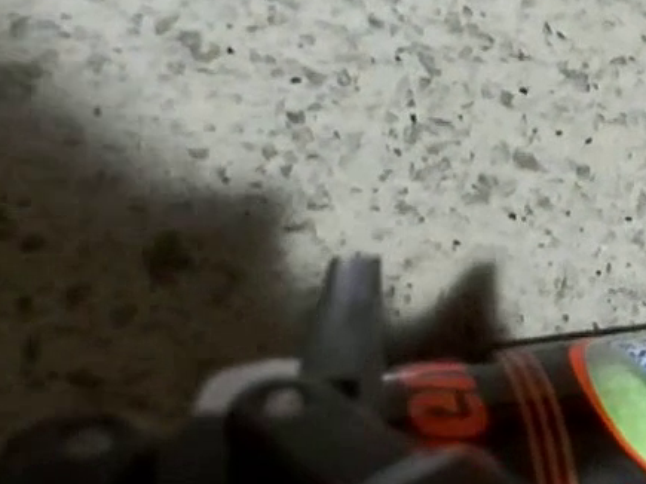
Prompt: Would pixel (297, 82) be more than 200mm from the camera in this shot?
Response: Yes

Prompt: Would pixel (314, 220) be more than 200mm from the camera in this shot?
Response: Yes

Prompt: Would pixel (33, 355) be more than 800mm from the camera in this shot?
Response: No

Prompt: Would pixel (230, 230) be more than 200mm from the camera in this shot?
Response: Yes

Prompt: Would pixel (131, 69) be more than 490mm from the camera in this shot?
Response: No

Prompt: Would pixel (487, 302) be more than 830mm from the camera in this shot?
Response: No

